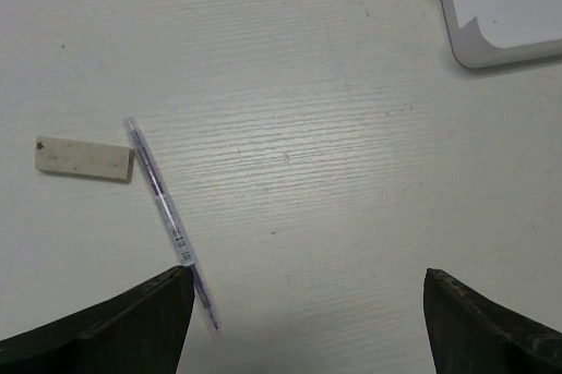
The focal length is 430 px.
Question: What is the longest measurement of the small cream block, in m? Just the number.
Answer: 0.055

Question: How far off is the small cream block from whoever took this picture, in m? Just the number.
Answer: 0.256

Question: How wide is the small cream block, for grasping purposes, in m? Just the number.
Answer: 0.021

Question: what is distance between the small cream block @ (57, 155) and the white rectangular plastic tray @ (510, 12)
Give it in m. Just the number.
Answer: 0.332

